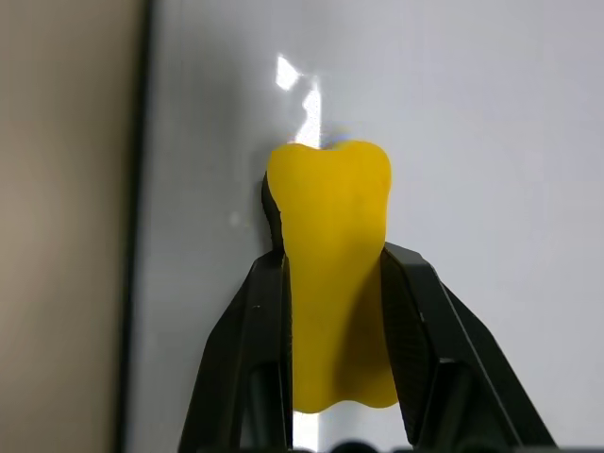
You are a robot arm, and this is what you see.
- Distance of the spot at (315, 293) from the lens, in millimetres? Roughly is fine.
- I'd estimate 90 millimetres.
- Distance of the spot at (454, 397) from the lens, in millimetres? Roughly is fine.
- I'd estimate 63 millimetres.
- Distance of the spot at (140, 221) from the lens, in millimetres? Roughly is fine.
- I'd estimate 118 millimetres.
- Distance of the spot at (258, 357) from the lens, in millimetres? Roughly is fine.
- I'd estimate 62 millimetres.
